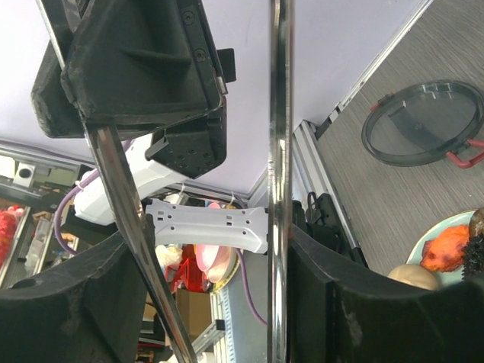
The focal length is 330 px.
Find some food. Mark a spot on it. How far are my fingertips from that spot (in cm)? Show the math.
Where the fingertips would meet: pixel (211, 224), depth ≈ 14.9 cm
Food: pixel (443, 252), depth ≈ 38.2 cm
Forward = object depth − fingertip depth = 38.2 − 14.9 = 23.3 cm
Right of the fingertips ≈ 26.7 cm
Down from the fingertips ≈ 6.2 cm
Total distance = √(forward² + right² + down²) = √(23.3² + 26.7² + 6.2²) = 36.0 cm
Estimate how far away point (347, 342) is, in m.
0.06
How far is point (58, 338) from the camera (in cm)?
6.1
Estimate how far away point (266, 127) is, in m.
0.78
